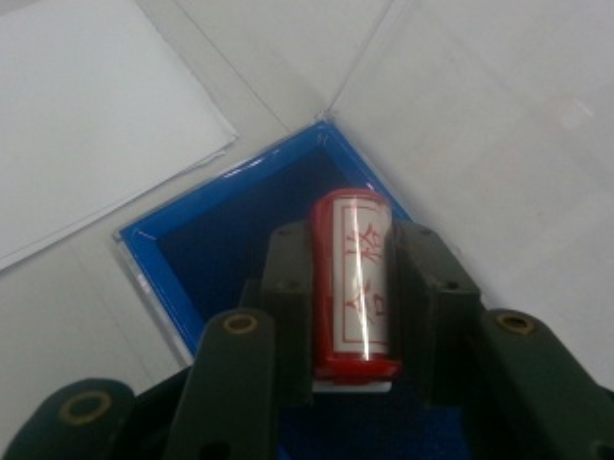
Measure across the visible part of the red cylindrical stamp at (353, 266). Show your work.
Physical span ≈ 4.2 cm
Endpoints: (351, 189), (357, 382)
Span in pixels = sqrt((357 - 351)^2 + (382 - 189)^2) = 193 px
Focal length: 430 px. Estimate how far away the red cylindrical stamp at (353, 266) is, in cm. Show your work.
Depth = focal length * physical span / span in pixels = 430 * 4.2 / 193 = 9.4 cm
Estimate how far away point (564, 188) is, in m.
0.18
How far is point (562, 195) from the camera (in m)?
0.17
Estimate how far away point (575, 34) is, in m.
0.21
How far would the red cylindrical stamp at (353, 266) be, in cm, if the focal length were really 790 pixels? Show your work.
Depth = focal length * physical span / span in pixels = 790 * 4.2 / 193 = 17.2 cm
